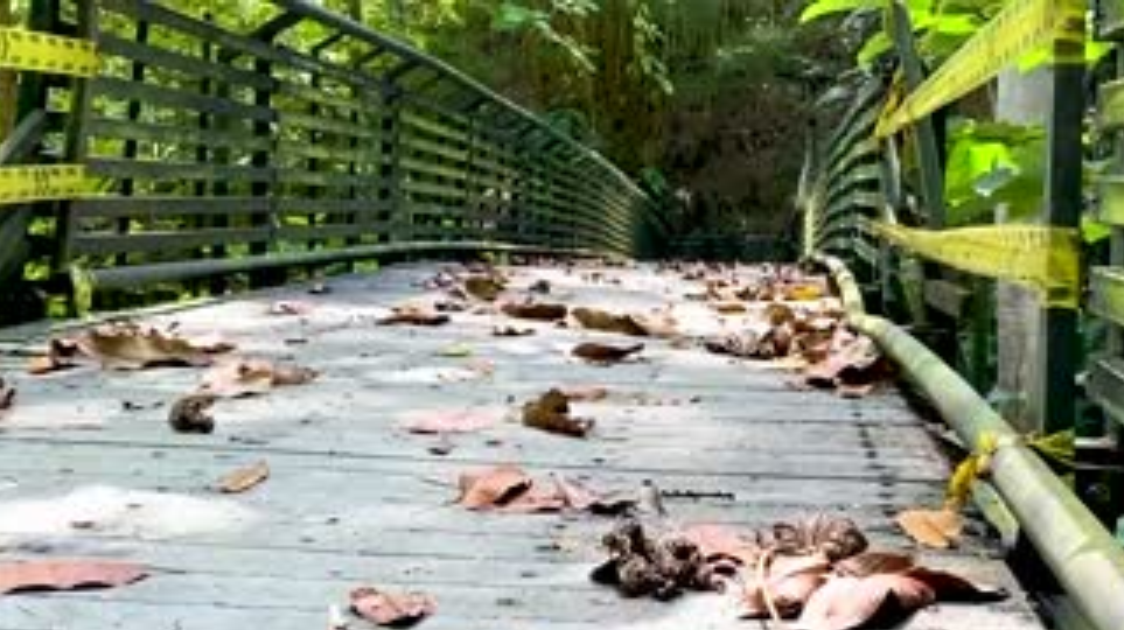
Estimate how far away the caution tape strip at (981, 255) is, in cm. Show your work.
Edge pixels: (871, 230), (1081, 258)
Actual size ~ 36.2 cm
Size in pixels = sqrt((1081 - 871)**2 + (258 - 230)**2) = 212 px
Focal length ~ 1700 px
Depth = focal length * actual size / size in pixels = 1700 * 36.2 / 212 = 290.3 cm
